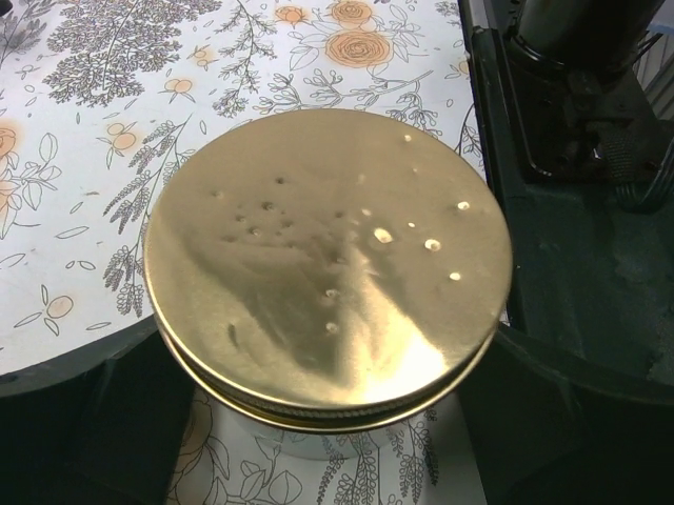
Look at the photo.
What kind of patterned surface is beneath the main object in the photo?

The jar is above a white surface printed with flowers and leafy sprigs.

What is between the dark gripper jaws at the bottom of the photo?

A glass jar with a round, dented gold lid is between the jaws.

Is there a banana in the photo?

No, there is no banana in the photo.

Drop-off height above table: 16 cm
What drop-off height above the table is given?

16 cm

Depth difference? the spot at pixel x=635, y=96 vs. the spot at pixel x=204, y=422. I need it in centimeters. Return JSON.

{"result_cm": 7.0}

